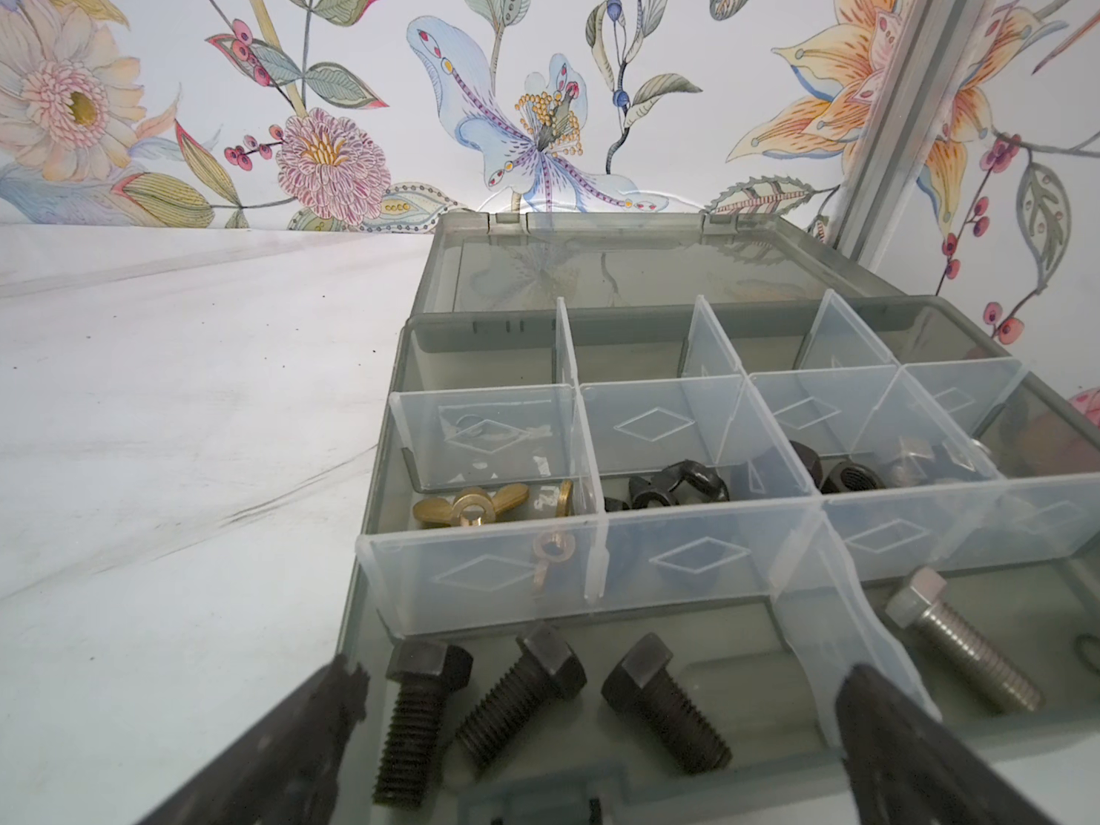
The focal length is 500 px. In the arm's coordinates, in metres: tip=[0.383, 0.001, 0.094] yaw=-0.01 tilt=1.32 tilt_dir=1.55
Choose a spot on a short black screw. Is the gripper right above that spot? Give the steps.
Short black screw: pixel (547, 674)
Where the gripper would land: (577, 758)
Gap right in the image ≈ -0.008 m
Gap up in the image ≈ 0.027 m
Image right, in the arm's axes = (cos(yaw), sin(yaw)) = (cos(-0.01), sin(-0.01)) = (1.000, -0.010)
Image up, in the arm's axes = (-sin(yaw), cos(yaw)) = (0.010, 1.000)
Move = gap right × image right + gap up × image up = -0.008 × (1.000, -0.010) + 0.027 × (0.010, 1.000) = (-0.008, 0.027) m
New position = tip + move = (0.383, 0.001) + (-0.008, 0.027) = (0.375, 0.028) m
Length of the move = √((-0.008)² + 0.027²) = 0.028 m
Lined up (within 0.02 m)? 0.028 ≥ 0.02, so no
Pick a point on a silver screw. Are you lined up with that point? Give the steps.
Silver screw: pixel (918, 609)
Where the gripper would land: (577, 758)
Gap right in the image ≈ 0.123 m
Gap up in the image ≈ 0.051 m
Image right, in the arm's axes = (cos(yaw), sin(yaw)) = (cos(-0.01), sin(-0.01)) = (1.000, -0.010)
Image up, in the arm's axes = (-sin(yaw), cos(yaw)) = (0.010, 1.000)
Move = gap right × image right + gap up × image up = 0.123 × (1.000, -0.010) + 0.051 × (0.010, 1.000) = (0.124, 0.050) m
New position = tip + move = (0.383, 0.001) + (0.124, 0.050) = (0.507, 0.051) m
Length of the move = √(0.124² + 0.050²) = 0.134 m
Lined up (within 0.02 m)? 0.134 ≥ 0.02, so no
